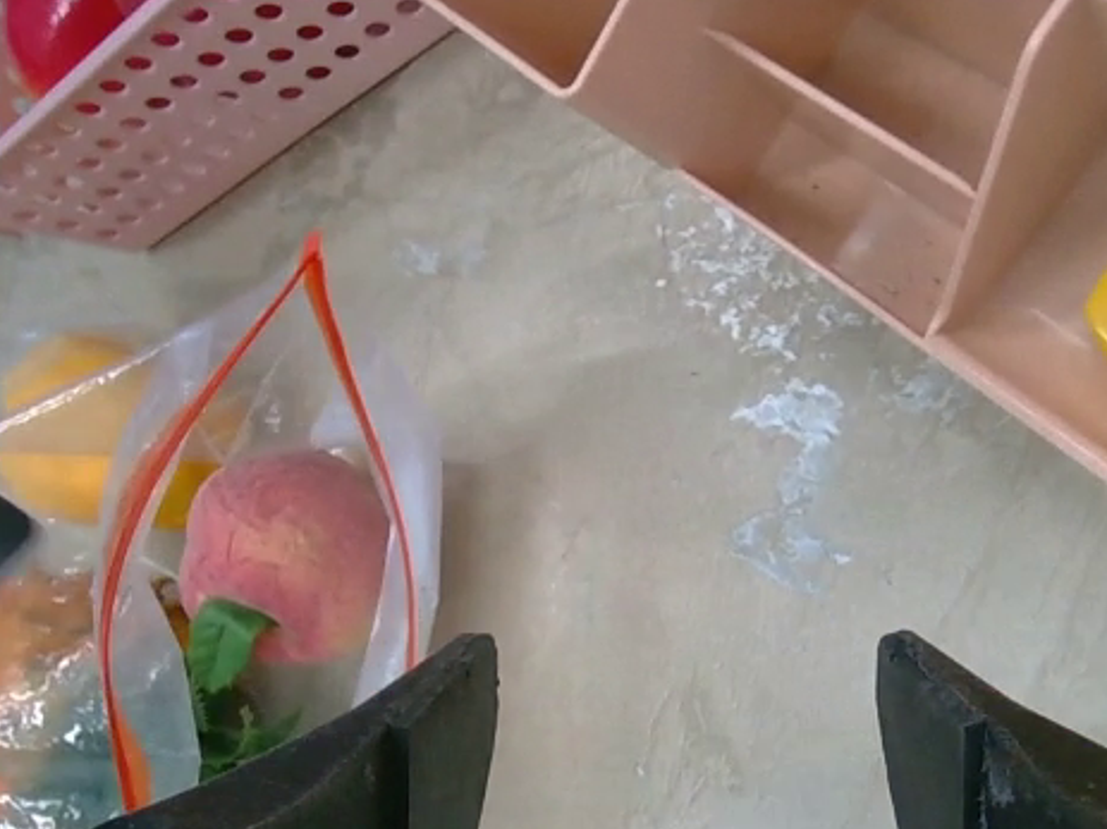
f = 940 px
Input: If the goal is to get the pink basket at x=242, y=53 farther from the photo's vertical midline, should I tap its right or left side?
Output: Right.
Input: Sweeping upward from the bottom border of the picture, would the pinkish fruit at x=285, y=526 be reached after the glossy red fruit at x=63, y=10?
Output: No.
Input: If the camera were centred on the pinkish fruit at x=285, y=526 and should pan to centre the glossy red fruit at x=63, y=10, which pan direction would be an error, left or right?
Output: Right.
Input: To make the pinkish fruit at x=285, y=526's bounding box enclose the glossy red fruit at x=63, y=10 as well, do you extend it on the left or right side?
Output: Left.
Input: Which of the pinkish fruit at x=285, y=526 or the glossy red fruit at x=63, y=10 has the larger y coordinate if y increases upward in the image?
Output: The glossy red fruit.
